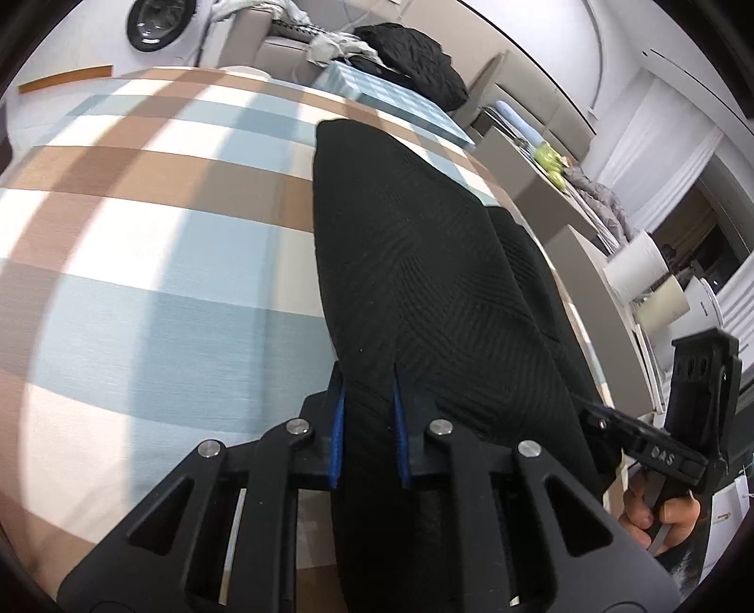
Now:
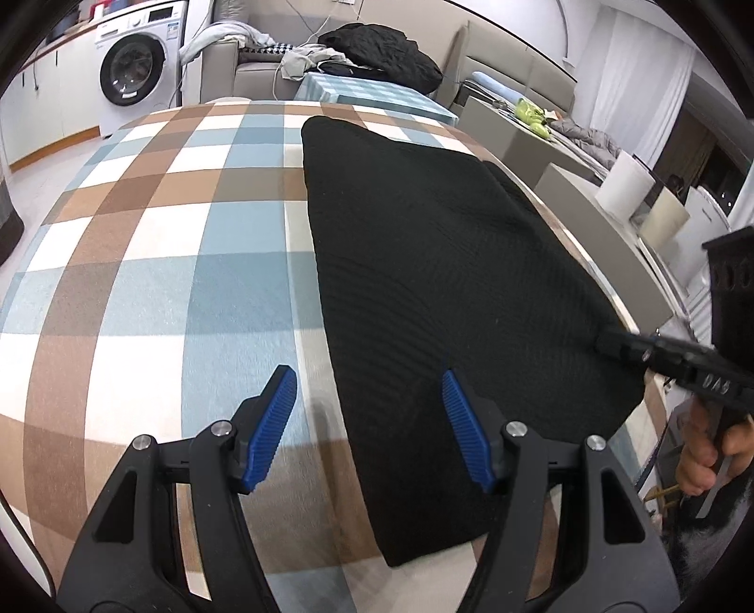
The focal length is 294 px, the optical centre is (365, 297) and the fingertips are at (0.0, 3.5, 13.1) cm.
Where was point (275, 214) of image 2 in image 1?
[262, 245]
